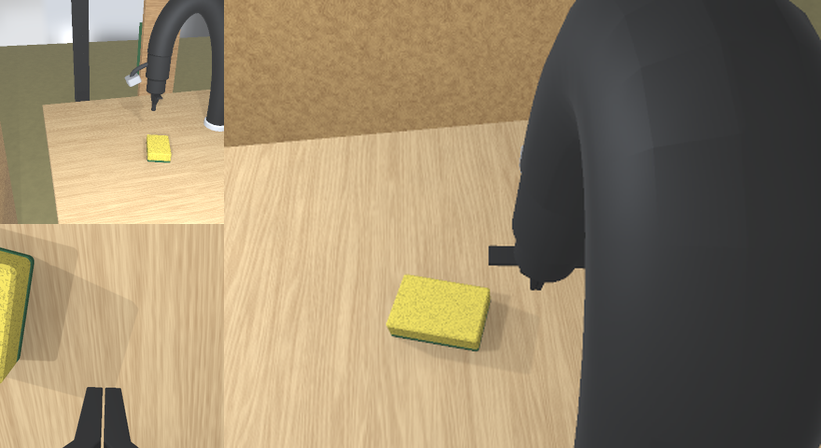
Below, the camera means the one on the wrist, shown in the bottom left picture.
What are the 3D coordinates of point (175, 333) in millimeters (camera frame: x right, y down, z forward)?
(38, -1, 203)

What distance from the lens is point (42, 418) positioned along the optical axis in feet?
0.782

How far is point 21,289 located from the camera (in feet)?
0.596

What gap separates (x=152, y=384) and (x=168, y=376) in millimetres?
11

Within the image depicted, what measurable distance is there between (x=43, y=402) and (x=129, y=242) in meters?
0.122

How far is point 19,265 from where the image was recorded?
6.76 inches

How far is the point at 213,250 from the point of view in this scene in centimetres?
18.2

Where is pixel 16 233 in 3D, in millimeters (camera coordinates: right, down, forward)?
(-53, -57, 188)

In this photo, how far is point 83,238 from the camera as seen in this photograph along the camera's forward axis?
186 millimetres

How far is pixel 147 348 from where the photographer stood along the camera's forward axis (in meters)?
0.209

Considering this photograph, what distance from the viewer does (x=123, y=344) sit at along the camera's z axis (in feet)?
0.687

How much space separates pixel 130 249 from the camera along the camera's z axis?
0.186m

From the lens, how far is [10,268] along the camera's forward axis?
6.48 inches

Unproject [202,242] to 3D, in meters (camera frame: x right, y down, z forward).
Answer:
(0.048, -0.049, 0.181)

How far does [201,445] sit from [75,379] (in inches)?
3.83

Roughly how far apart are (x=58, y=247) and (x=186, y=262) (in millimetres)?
71
